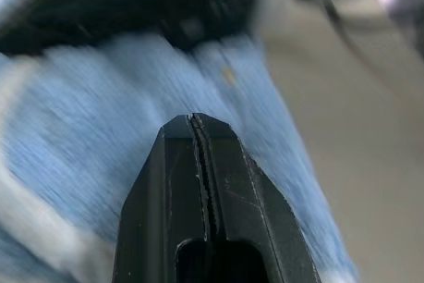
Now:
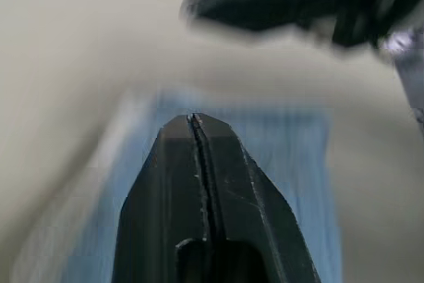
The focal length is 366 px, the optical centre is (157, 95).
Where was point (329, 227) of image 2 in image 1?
[298, 127]
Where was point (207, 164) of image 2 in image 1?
on the gripper
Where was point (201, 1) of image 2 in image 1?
moved
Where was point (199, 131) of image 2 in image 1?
on the gripper
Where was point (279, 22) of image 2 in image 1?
moved
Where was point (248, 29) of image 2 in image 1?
moved
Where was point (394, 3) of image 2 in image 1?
moved
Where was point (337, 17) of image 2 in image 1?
moved
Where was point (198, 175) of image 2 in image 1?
on the gripper
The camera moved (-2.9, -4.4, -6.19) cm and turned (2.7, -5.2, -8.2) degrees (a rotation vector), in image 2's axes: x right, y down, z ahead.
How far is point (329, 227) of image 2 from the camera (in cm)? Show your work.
In image 1: (298, 127)
Lens distortion: small
With the camera's turn undone = (298, 127) rotated by (-2.7, 5.2, 8.2) degrees = (331, 169)
Parallax in y = 169 − 227 = -58 px
Pixels from centre = 169 − 95 = 74 px
Depth = (focal length × move down − pixels from centre × move ahead) ÷ parallax = (366 × (-4.4) − 74 × (-6.19)) ÷ (-58) = (-1610.4 − (-458.06)) ÷ (-58) = -1152.34 ÷ (-58) = 19.9 cm
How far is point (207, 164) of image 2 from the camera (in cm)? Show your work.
In image 1: it moves with the camera, so can't triangulate
Depth by eye ≈ 7.0 cm
